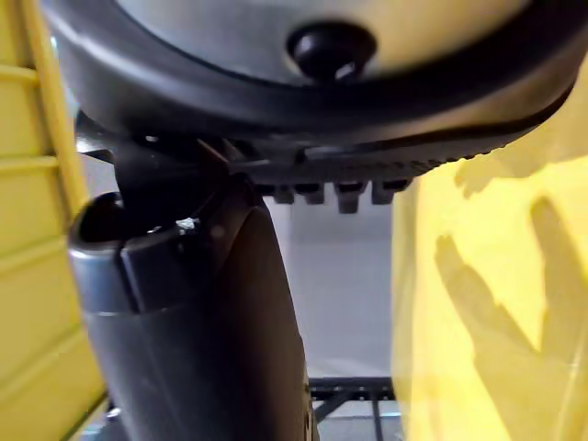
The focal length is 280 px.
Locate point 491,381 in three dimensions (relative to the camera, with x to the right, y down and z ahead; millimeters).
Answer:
(125, 103, 180)

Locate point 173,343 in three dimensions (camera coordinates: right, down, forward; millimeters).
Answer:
(-24, 23, 53)

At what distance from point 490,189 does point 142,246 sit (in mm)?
201

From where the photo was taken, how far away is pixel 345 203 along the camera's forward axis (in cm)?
11.2

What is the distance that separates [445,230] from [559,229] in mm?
129

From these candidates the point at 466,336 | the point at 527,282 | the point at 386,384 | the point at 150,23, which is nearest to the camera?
the point at 150,23

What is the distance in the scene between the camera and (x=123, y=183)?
61mm

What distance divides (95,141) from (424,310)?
0.333m

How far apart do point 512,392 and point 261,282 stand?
18.2cm

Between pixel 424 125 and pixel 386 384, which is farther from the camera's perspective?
pixel 386 384

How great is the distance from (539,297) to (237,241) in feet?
0.515

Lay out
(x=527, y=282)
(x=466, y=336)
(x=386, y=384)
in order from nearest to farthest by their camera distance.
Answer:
(x=527, y=282), (x=466, y=336), (x=386, y=384)

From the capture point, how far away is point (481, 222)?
0.622 feet

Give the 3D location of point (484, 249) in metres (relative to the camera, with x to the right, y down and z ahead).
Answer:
(0.125, 0.017, 0.187)

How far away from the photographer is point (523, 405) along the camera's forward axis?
0.148m

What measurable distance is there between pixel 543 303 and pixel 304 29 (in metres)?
0.165

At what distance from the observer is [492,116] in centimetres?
5.8

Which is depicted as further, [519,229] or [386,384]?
[386,384]

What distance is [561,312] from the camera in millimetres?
123

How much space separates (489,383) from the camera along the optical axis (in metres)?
0.182

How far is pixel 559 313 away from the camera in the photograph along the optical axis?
124 millimetres

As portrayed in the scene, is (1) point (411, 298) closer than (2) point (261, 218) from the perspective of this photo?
No

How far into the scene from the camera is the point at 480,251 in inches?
7.61
